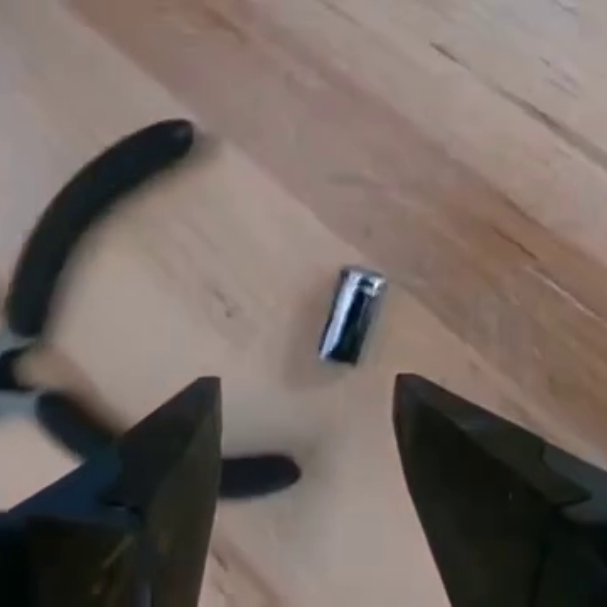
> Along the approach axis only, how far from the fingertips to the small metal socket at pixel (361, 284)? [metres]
0.023
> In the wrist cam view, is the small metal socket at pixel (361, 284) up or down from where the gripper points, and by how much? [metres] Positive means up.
+0.016
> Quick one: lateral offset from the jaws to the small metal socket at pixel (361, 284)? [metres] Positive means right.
+0.013
